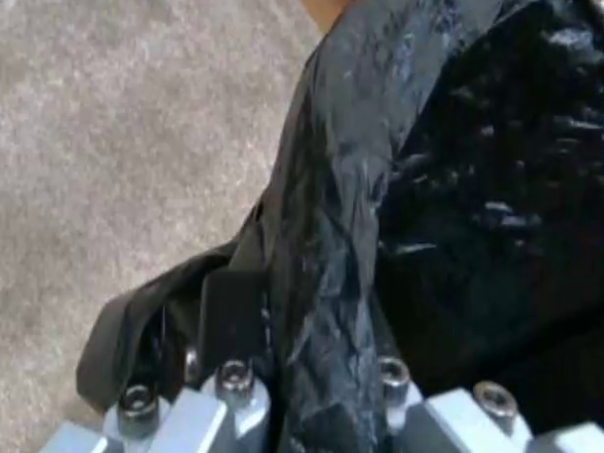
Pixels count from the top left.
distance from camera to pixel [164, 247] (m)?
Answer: Around 0.391 meters.
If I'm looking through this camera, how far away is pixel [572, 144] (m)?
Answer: Around 0.199 meters.
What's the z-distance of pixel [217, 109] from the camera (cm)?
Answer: Around 48.7 centimeters.
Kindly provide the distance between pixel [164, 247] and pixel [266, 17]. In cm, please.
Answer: Around 28.8 centimeters.
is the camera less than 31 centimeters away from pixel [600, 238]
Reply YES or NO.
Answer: YES.
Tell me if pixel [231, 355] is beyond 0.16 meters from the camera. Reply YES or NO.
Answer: NO.
